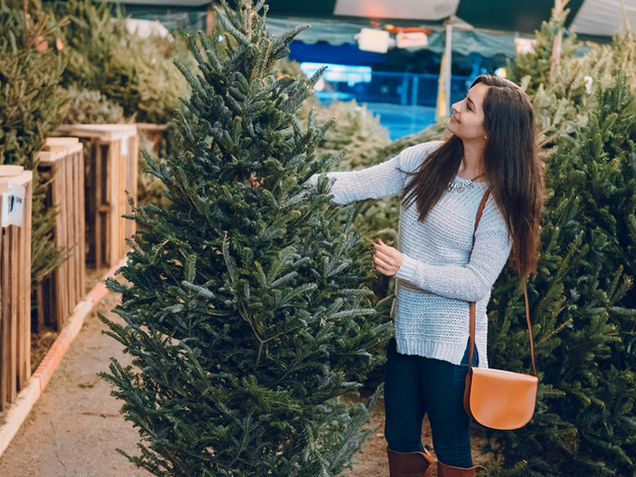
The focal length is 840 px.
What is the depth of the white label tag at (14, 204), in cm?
446.5
